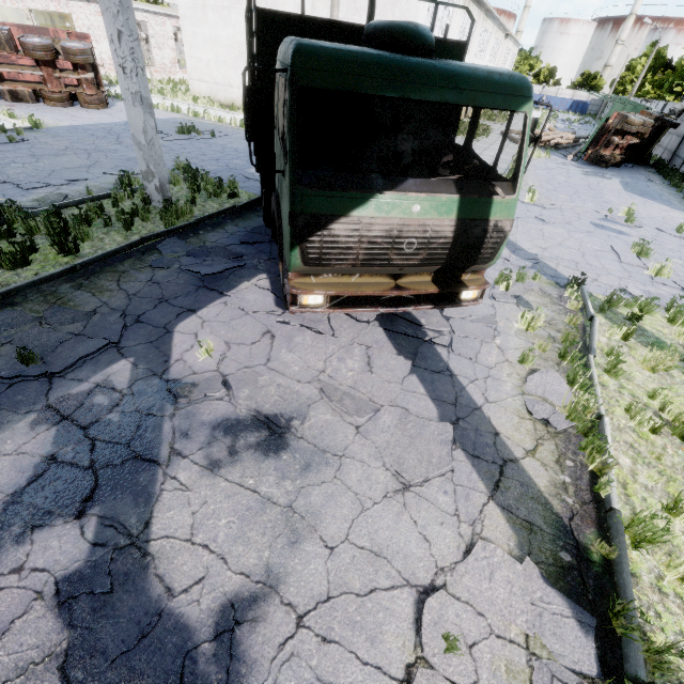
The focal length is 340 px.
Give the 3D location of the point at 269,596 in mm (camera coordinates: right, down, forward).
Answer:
(-618, 2185, 2932)

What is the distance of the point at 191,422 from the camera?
418 centimetres

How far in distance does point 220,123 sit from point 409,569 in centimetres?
2333

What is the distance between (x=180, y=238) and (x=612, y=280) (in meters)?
10.7

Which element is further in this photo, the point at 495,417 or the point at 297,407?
the point at 495,417

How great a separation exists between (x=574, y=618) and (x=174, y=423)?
4.45 metres

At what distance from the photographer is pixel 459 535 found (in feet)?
11.4

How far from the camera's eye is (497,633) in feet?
9.53

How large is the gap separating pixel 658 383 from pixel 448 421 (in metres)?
4.05

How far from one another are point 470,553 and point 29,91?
27423 millimetres

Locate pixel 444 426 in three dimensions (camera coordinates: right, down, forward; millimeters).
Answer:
(1325, 1103, 4441)

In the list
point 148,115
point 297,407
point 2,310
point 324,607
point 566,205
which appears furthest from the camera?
point 566,205

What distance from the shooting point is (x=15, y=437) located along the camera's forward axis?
12.4 feet

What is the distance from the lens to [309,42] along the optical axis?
340 cm

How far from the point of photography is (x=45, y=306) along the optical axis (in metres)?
5.57

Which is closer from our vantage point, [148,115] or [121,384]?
[121,384]

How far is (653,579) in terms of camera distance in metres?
3.36

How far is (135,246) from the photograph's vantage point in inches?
290

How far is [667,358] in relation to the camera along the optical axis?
5711mm

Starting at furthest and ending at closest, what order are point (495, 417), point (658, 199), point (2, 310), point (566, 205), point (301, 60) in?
1. point (658, 199)
2. point (566, 205)
3. point (2, 310)
4. point (495, 417)
5. point (301, 60)

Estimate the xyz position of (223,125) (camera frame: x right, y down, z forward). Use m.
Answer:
(-6.65, -12.19, 19.27)

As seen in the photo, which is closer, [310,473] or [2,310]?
[310,473]

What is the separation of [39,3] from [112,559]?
151 feet
